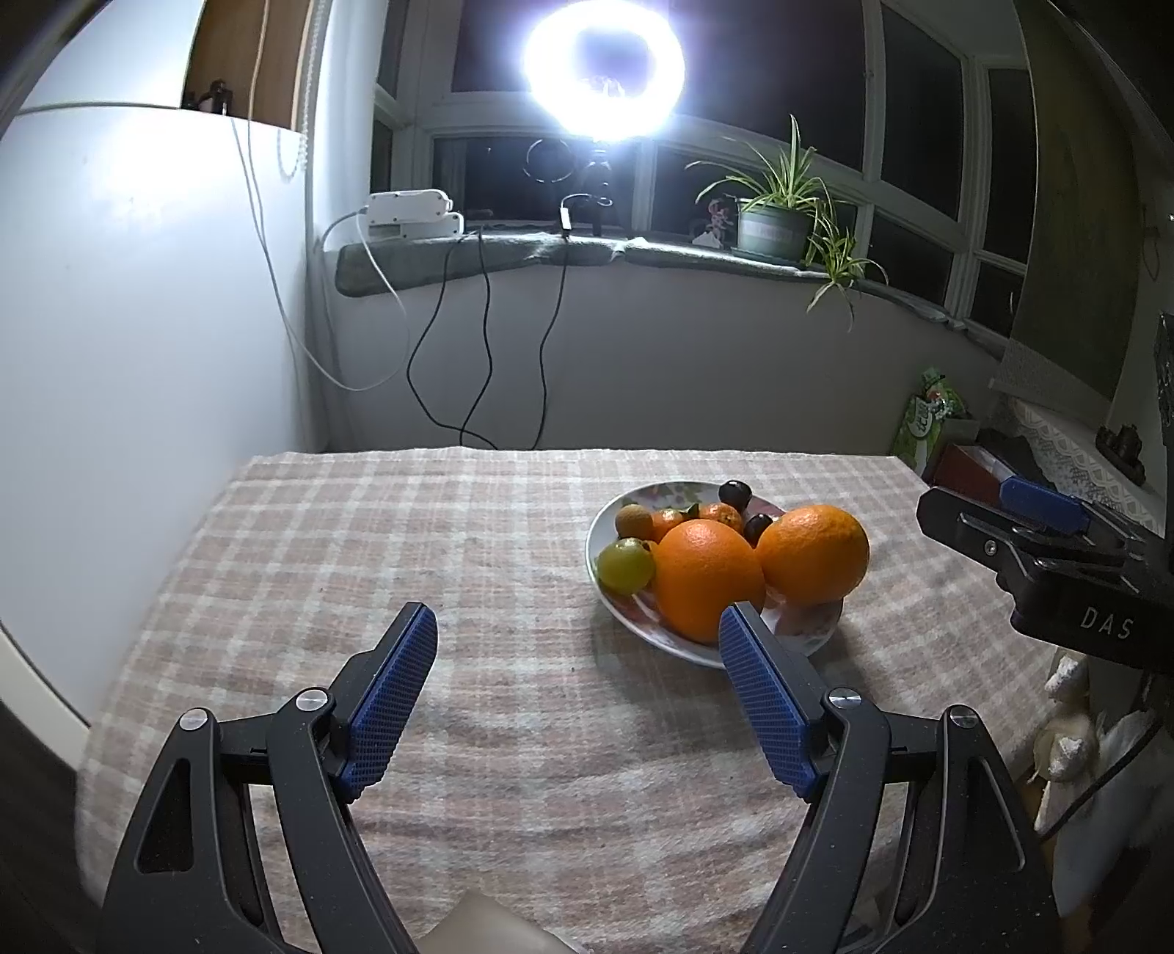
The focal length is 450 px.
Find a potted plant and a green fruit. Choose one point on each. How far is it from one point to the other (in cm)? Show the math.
Potted plant: at (776, 220), depth ≈ 62.9 cm
Green fruit: at (625, 568), depth ≈ 25.4 cm
Gap in the image plane ≈ 60.2 cm
Depth gap = 62.9 - 25.4 = 37.5 cm
Straight-line distance = √(gap in the image plane² + depth gap²) = √(60.2² + 37.5²) = 70.9 cm
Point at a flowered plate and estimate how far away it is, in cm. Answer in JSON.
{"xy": [805, 630], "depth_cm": 24.6}
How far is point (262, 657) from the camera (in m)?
0.218
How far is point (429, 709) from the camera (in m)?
0.214
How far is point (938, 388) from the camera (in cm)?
73.5
